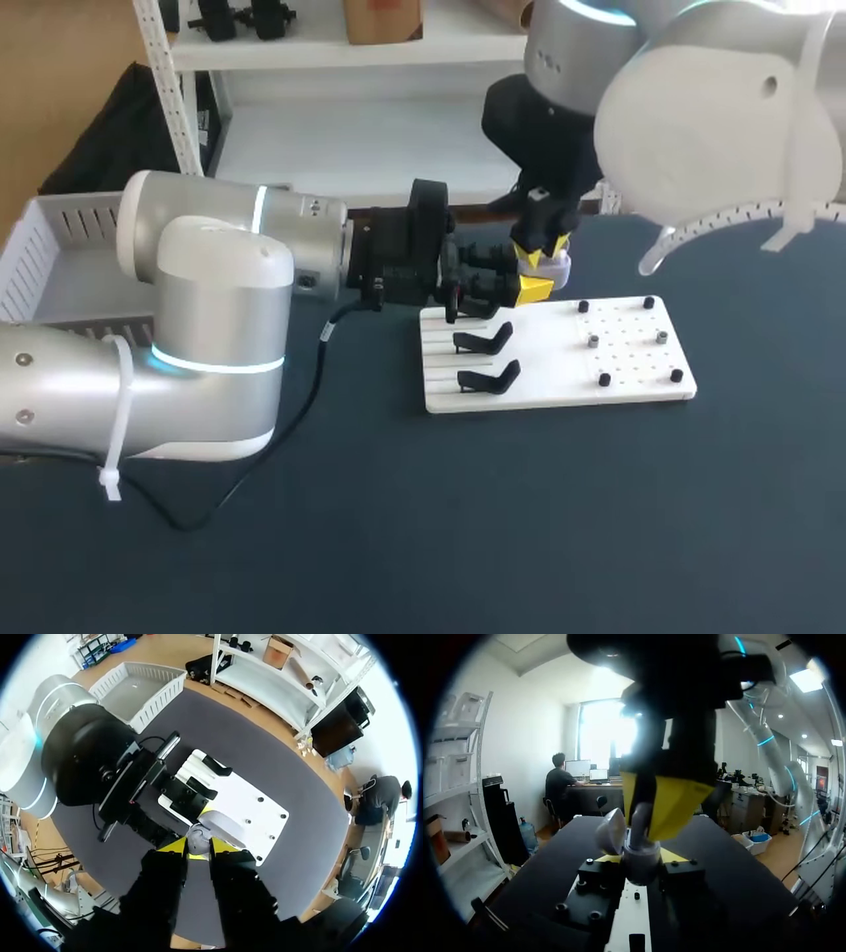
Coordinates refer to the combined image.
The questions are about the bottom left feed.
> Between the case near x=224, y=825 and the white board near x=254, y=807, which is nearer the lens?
case
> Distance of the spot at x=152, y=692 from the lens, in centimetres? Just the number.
37.1
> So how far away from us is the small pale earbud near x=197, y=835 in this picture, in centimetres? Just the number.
10.3
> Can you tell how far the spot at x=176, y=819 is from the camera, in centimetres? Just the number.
30.5
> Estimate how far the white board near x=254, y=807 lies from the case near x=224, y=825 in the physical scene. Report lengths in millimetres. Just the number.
236
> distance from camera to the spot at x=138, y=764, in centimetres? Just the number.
11.1
